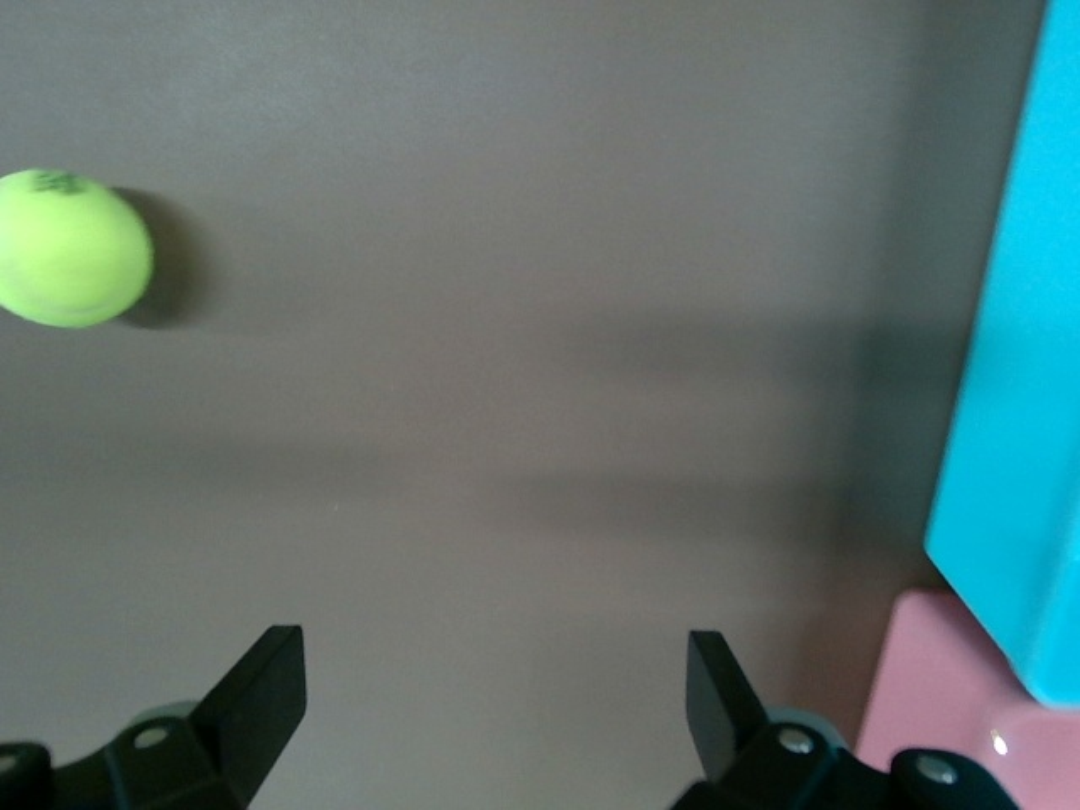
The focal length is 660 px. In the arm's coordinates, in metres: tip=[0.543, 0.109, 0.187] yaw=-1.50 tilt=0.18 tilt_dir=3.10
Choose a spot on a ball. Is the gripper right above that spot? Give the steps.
Ball: pixel (76, 252)
Spot straight below the gripper: (526, 418)
Offset right in the picture ~ -0.186 m
Offset up in the picture ~ 0.090 m
Picture right, in the arm's axes = (cos(yaw), sin(yaw)) = (cos(-1.50), sin(-1.50)) = (0.071, -0.997)
Picture up, in the arm's axes = (-sin(yaw), cos(yaw)) = (0.997, 0.071)
Move = offset right * picture right + offset up * picture up = -0.186 * (0.071, -0.997) + 0.090 * (0.997, 0.071) = (0.077, 0.192) m
New position = tip + move = (0.543, 0.109) + (0.077, 0.192) = (0.620, 0.301) m
Distance to move = sqrt(0.077**2 + 0.192**2) = 0.207 m
Lined up (within 0.02 m)? 0.207 >= 0.02, so no
